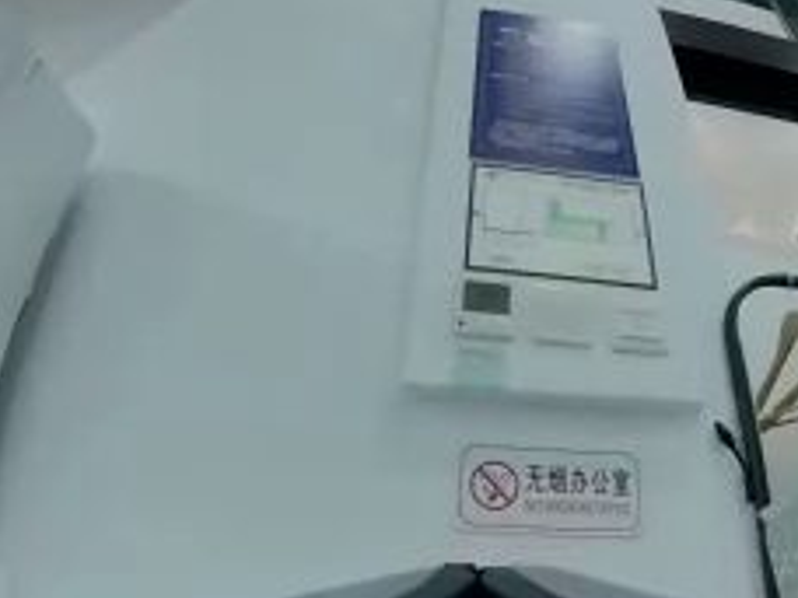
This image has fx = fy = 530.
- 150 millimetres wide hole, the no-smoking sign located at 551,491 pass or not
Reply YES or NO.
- YES
